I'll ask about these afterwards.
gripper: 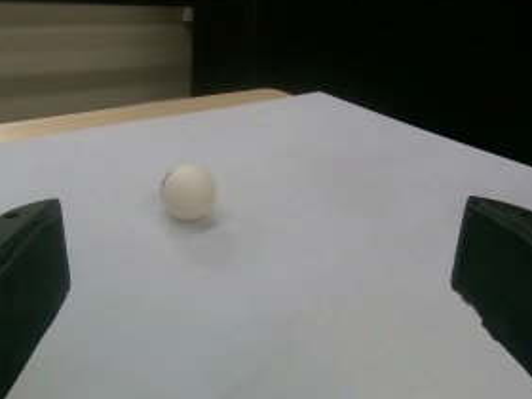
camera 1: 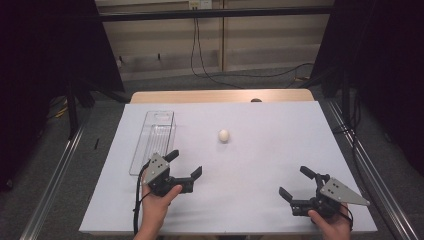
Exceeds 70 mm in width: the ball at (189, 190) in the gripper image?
no

